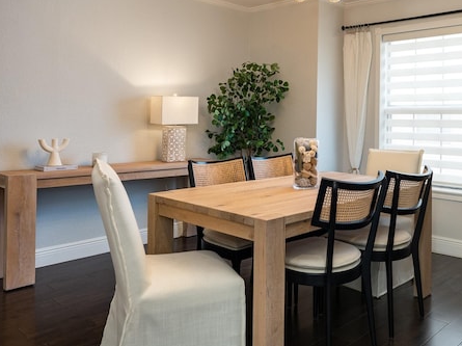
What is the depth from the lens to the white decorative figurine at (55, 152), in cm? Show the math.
Edge pixels: (37, 141), (68, 141)
Physical size across the view ≈ 24.4 cm
Size in the image = 68 - 37 = 31 px
Focal length ≈ 440 px
Distance from the camera = focal length · physical size / size in the image = 440 · 24.4 / 31 = 346.3 cm
